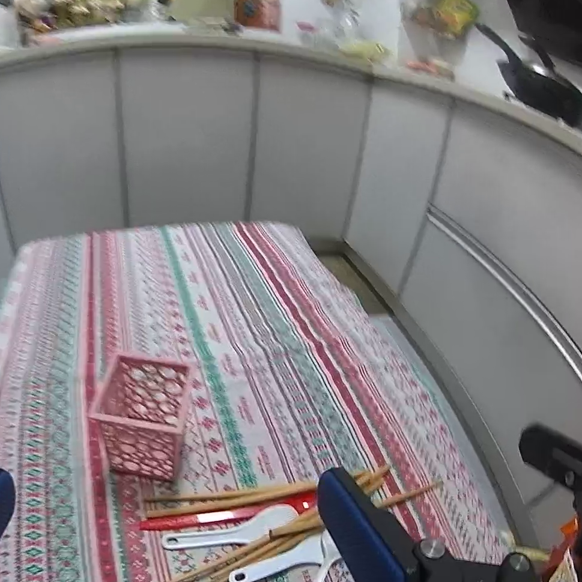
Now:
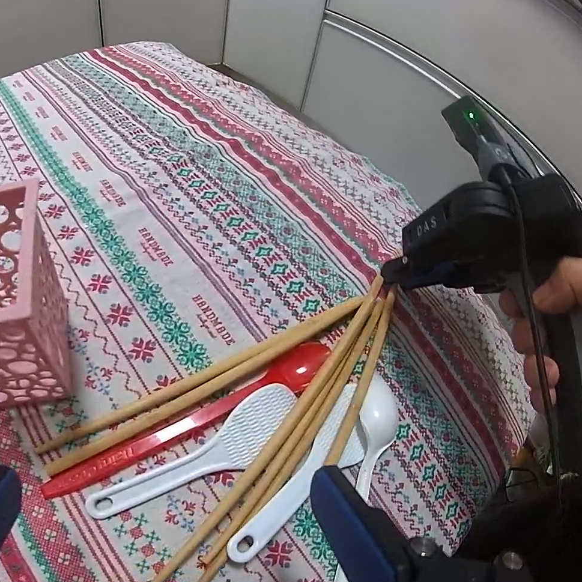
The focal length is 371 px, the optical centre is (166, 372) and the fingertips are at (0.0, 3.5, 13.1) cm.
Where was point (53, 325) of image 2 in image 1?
[180, 440]
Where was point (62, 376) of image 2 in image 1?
[175, 467]
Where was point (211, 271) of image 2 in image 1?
[275, 433]
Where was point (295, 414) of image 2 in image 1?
[292, 524]
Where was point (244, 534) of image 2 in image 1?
[241, 572]
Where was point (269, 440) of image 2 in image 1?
[273, 533]
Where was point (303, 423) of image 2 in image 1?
[295, 530]
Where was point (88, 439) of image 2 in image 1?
[175, 505]
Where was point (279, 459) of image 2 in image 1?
[276, 542]
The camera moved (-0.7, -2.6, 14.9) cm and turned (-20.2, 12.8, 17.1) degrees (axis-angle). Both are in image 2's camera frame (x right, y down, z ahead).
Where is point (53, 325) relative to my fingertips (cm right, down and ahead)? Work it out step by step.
Match in image 1: (180, 440)
Lens distortion: too large to triangulate
Depth ≈ 16.1 cm
Right of the camera ≈ -5.1 cm
Down from the camera ≈ -2.1 cm
From the fingertips = (right, down, depth) − fingertips = (-5.1, -2.1, 16.1) − (0.0, 3.5, 13.1) = (-5.1, -5.6, 3.0) cm
Between the fingers? no
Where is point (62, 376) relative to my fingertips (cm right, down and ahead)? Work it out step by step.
Match in image 1: (175, 467)
Lens distortion: too large to triangulate
Depth ≈ 17.2 cm
Right of the camera = (x − centre x) × depth / focal length = (62 − 166) × 17.2 / 371 = -4.8 cm
Down from the camera = (y − centre y) × depth / focal length = (376 − 372) × 17.2 / 371 = 0.2 cm
From the fingertips = (right, down, depth) − fingertips = (-4.8, 0.2, 17.2) − (0.0, 3.5, 13.1) = (-4.8, -3.3, 4.1) cm
Between the fingers? no
